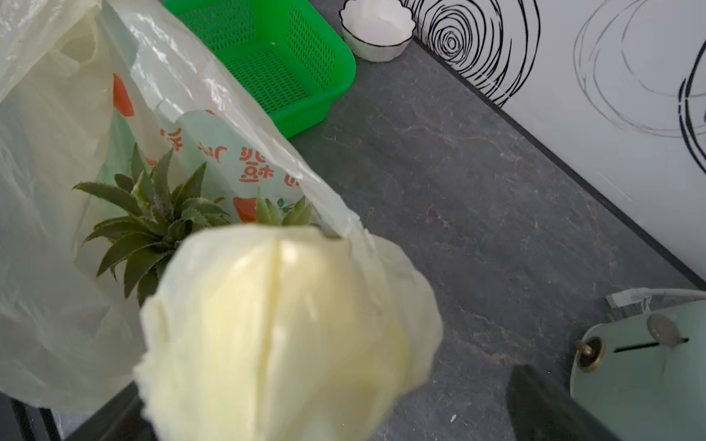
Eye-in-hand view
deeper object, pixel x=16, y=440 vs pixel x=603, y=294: Pixel x=603, y=294
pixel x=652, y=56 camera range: 0.44 meters
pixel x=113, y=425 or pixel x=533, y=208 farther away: Pixel x=533, y=208
